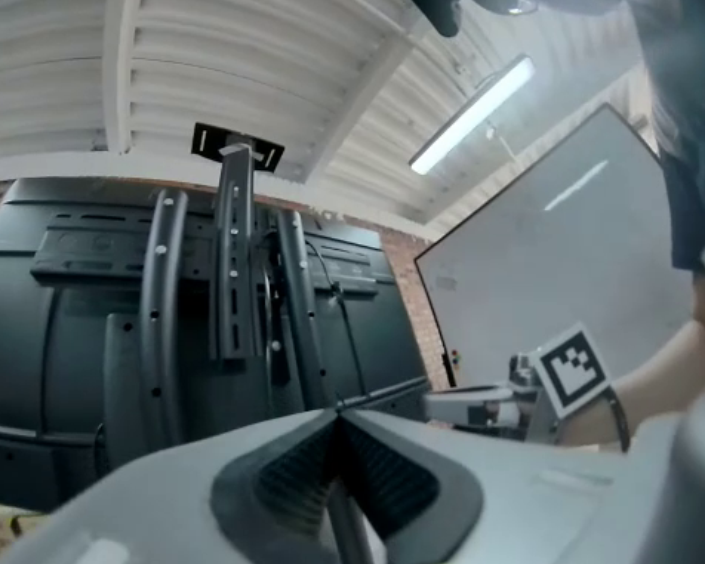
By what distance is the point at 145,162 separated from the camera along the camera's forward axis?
106.4 cm

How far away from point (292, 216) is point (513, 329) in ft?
2.950

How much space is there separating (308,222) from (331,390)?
1.627ft

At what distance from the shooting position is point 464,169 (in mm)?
2255

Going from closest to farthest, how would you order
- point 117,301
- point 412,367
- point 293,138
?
1. point 117,301
2. point 412,367
3. point 293,138

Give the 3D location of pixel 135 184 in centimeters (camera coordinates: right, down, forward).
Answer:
(-49.3, -24.5, 36.3)

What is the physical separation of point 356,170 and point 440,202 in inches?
46.84

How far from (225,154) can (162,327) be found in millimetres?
425

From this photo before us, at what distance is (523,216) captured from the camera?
2.576 ft

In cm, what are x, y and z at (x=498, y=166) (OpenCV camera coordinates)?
(154.0, -122.1, 206.3)

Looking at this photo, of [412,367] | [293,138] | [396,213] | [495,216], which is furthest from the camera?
[396,213]

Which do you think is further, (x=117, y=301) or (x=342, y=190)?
(x=342, y=190)

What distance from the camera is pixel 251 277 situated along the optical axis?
1.127ft

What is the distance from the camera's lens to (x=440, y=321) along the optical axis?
110.0 centimetres

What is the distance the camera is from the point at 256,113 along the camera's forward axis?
4.194 ft

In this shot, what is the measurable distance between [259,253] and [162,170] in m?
1.486

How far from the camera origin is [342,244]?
67.7 centimetres

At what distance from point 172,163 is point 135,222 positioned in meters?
1.492

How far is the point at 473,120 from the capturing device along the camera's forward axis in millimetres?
1266

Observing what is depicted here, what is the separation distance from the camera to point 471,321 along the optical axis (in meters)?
0.958

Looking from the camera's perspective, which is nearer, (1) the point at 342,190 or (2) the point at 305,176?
(2) the point at 305,176

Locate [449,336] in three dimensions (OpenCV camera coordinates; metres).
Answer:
(0.479, 0.261, 1.047)

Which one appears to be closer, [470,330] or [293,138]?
[470,330]
